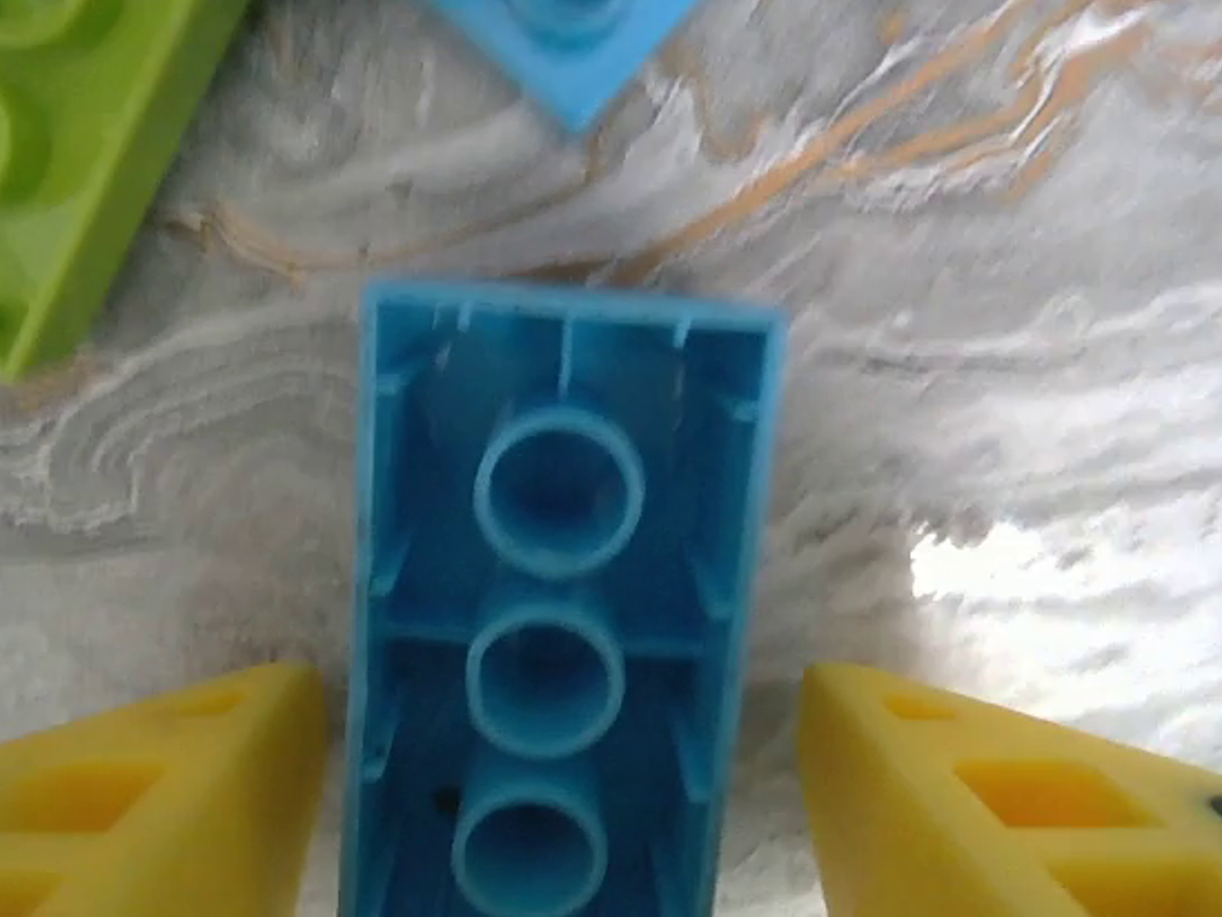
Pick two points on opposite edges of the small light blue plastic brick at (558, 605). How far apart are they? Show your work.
True size ~ 3.1 cm
Opposite edges: (353, 597), (749, 614)
Size in pixels = sqrt((749 - 353)**2 + (614 - 597)**2) = 396 px
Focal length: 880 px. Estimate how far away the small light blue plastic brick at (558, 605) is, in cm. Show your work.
Depth = focal length * true size / size in pixels = 880 * 3.1 / 396 = 6.9 cm
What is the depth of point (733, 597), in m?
0.067
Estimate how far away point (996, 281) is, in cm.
8.8
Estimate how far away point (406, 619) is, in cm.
7.7
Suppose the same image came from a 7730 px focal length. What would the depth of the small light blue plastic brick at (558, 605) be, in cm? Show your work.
Depth = focal length * true size / size in pixels = 7730 * 3.1 / 396 = 60.5 cm
